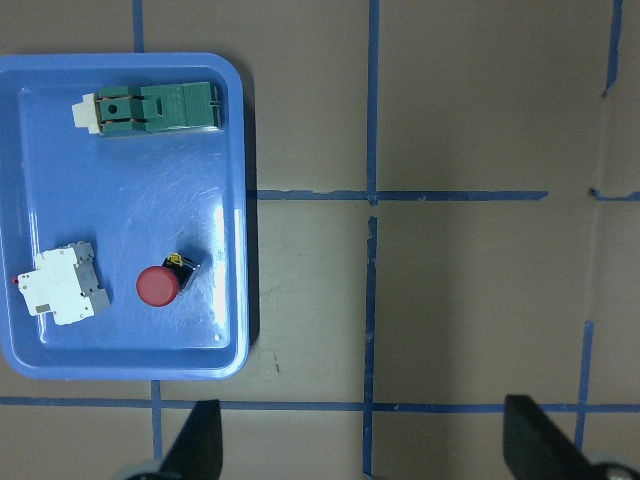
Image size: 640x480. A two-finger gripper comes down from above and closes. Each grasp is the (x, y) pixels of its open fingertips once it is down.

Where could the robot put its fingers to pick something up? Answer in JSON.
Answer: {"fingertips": [[149, 254], [184, 305]]}

